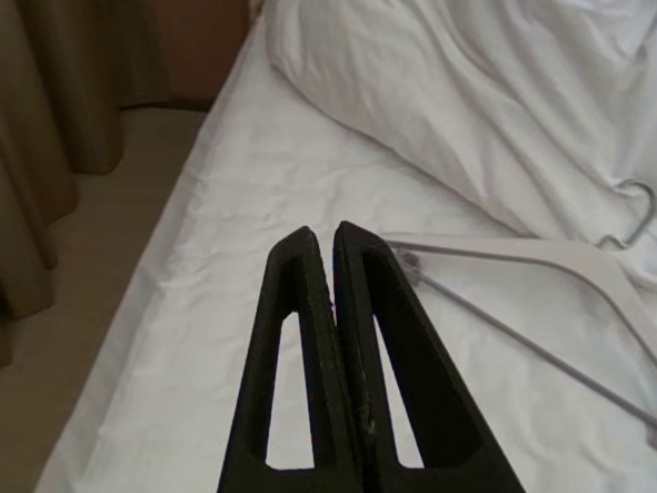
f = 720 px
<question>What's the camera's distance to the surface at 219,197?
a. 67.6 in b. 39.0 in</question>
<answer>b</answer>
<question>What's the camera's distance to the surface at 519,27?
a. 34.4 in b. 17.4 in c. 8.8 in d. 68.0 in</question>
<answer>a</answer>
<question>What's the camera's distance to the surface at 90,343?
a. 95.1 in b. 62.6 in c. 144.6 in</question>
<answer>b</answer>
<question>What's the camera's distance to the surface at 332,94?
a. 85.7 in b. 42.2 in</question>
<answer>b</answer>
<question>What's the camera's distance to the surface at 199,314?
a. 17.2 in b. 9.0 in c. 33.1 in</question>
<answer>c</answer>
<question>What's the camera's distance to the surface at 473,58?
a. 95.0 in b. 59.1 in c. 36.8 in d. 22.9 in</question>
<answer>c</answer>
